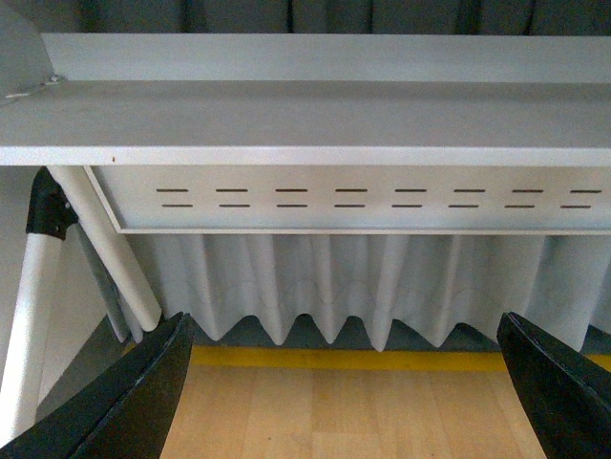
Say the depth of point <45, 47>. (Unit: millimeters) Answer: 480 millimeters
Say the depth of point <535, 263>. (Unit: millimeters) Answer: 635 millimeters
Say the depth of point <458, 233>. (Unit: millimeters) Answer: 596 millimeters
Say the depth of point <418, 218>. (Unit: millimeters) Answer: 578 millimeters
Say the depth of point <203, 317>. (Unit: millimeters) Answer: 744 millimeters
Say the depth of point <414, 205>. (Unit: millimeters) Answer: 553 millimeters
